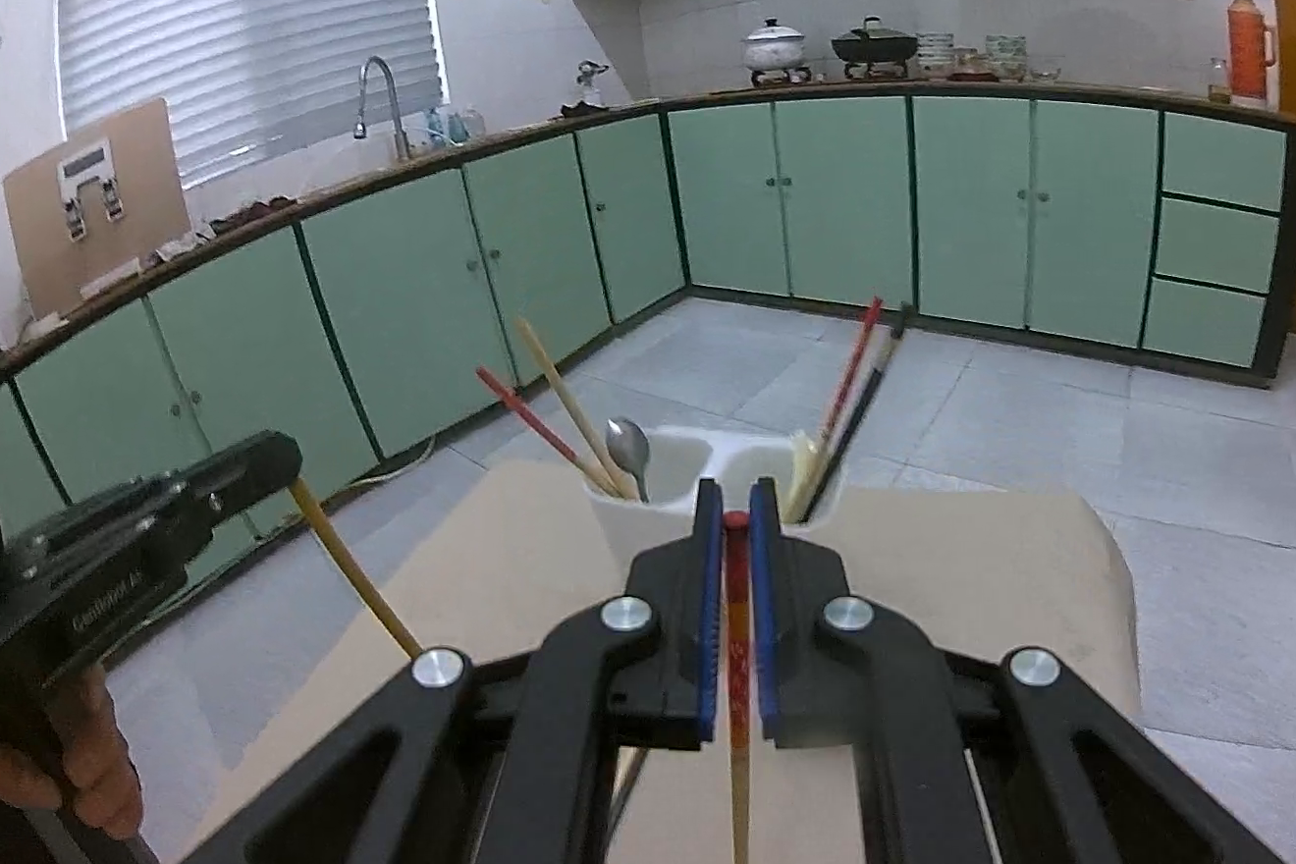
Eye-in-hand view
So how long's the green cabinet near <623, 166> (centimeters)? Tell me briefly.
Somewhere around 67.1 centimeters.
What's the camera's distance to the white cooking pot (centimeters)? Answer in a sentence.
It's about 193.6 centimeters away.
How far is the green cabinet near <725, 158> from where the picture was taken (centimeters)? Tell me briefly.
Close to 203.2 centimeters.
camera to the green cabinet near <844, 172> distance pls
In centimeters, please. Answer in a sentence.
I'd say 179.9 centimeters.
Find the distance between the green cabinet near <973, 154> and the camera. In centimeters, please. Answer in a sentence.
Its depth is about 153.8 centimeters.
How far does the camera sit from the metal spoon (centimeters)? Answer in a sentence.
I'd estimate 39.0 centimeters.
